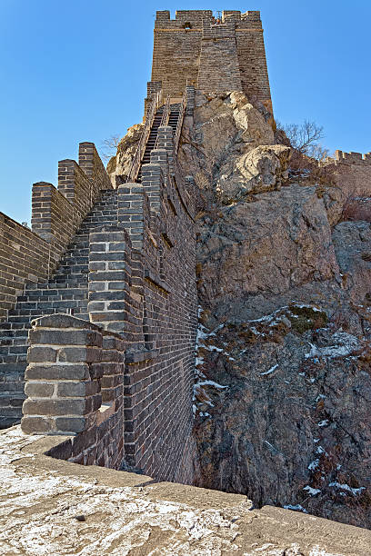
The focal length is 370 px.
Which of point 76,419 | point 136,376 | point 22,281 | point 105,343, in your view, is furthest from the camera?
point 22,281

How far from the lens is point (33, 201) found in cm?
824

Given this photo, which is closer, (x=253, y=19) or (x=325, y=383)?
(x=325, y=383)

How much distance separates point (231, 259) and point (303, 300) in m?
2.72

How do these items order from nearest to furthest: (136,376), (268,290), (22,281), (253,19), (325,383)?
(136,376) → (22,281) → (325,383) → (268,290) → (253,19)

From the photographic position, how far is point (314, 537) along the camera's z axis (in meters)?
1.30

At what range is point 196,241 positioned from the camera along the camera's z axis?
12633 millimetres

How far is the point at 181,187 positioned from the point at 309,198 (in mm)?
6070

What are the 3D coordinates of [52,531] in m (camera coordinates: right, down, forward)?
(-0.49, 0.93, 1.35)

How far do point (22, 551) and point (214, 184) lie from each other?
14247mm

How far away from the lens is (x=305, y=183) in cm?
1448

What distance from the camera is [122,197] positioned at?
492cm

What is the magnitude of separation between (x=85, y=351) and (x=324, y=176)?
1534 centimetres

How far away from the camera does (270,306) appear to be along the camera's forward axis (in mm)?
12070

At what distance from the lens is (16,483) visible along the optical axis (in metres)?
1.80

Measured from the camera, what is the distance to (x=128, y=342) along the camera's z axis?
401 centimetres

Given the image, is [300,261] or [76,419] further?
[300,261]

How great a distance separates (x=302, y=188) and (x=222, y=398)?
855 cm

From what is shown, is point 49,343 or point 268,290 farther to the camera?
point 268,290

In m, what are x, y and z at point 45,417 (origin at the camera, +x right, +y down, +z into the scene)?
(-0.99, 0.98, 2.60)

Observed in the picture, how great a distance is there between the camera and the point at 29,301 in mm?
6664

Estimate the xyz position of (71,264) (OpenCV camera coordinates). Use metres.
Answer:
(-2.60, -0.30, 8.41)

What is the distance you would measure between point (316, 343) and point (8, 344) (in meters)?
8.47
